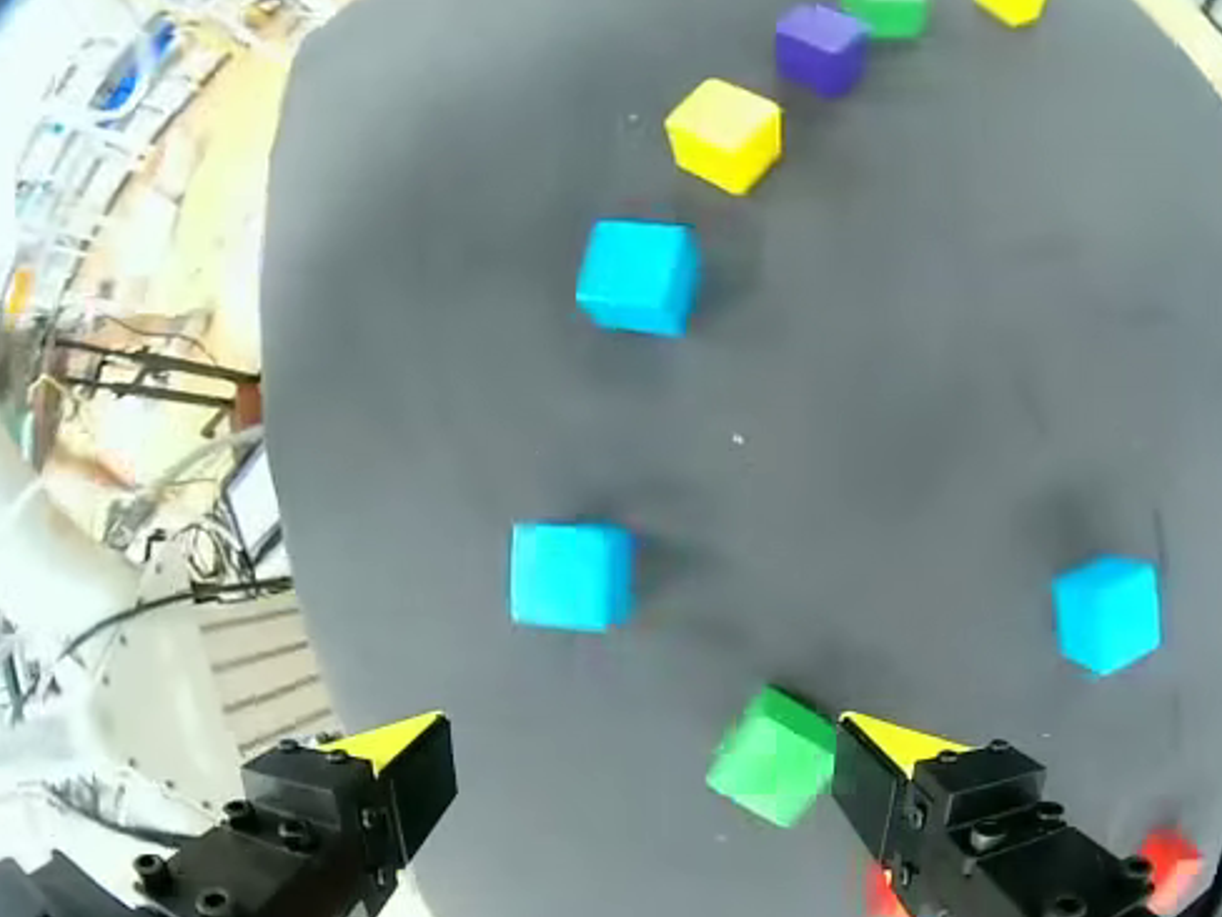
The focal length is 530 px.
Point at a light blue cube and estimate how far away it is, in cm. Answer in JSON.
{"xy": [572, 567], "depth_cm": 15.4}
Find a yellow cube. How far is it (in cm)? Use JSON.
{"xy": [727, 129], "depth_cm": 14.0}
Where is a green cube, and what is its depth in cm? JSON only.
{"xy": [777, 755], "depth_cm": 14.6}
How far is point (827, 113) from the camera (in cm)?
15.9
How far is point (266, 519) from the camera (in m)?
0.740
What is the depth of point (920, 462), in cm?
16.2
